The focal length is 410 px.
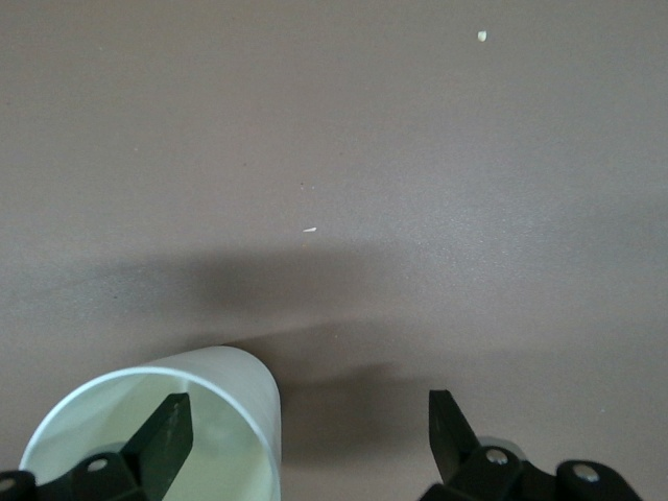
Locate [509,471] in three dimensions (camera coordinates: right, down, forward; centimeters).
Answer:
(4.2, 5.4, 9.8)

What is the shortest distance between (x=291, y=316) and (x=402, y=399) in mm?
66

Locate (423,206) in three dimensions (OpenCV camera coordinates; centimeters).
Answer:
(4.2, -2.2, 19.4)

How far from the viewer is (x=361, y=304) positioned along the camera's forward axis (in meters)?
0.194

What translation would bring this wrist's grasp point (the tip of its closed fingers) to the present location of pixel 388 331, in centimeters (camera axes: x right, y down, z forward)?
(3.6, -2.2, 3.0)

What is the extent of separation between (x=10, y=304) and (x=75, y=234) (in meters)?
0.048

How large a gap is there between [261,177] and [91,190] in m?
0.087

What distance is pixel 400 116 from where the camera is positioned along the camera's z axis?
0.196m

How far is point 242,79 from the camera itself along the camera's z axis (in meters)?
0.200

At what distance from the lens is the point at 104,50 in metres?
0.204

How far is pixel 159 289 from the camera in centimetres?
19.9

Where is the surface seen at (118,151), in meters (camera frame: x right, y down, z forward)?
(-0.110, -0.051, 0.202)

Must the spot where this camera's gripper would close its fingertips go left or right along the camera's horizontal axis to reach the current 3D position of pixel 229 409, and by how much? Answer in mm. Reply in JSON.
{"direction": "left", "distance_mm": 41}

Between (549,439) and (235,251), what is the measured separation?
0.573 feet

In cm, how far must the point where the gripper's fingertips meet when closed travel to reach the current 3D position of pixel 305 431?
4.0

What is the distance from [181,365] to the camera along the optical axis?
13.2 centimetres

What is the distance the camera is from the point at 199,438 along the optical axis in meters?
0.195

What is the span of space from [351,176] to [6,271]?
0.180 metres

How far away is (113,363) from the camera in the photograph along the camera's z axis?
19.9cm

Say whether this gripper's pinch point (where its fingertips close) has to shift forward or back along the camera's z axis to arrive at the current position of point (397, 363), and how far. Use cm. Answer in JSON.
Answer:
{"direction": "forward", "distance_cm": 2.9}

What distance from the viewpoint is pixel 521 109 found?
194 mm
